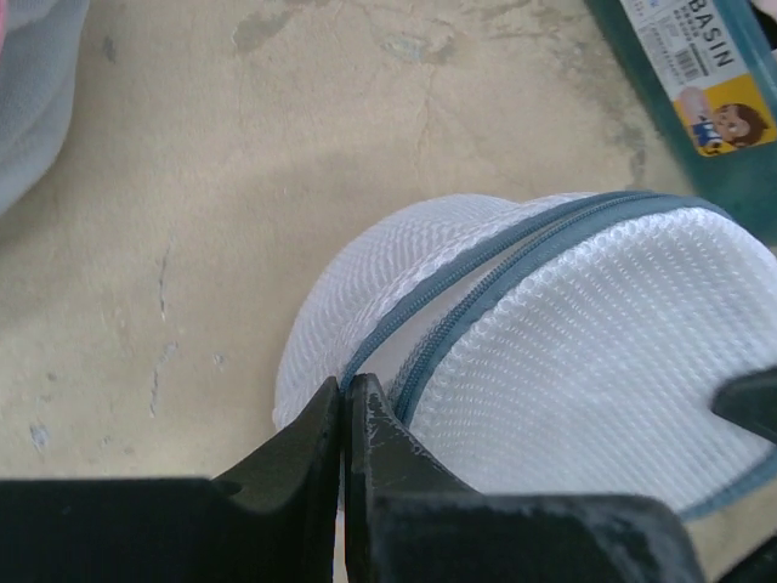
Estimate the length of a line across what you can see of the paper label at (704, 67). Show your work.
Actual span ≈ 4.4 cm
Edge pixels: (664, 87), (739, 50)
Span in the image = √((739 - 664)² + (87 - 50)²) = 84 px
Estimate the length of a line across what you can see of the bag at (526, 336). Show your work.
Actual span ≈ 16.2 cm
Edge pixels: (302, 308), (766, 367)
Span in the image = √((766 - 302)² + (367 - 308)²) = 468 px
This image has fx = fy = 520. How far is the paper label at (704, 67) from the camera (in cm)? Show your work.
Depth = focal length · actual span / span in the image = 520 · 4.4 / 84 = 27.2 cm
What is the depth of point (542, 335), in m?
0.145
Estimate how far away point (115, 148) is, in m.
0.212
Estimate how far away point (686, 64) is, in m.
0.288
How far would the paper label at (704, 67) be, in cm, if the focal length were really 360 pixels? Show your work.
Depth = focal length · actual span / span in the image = 360 · 4.4 / 84 = 18.9 cm
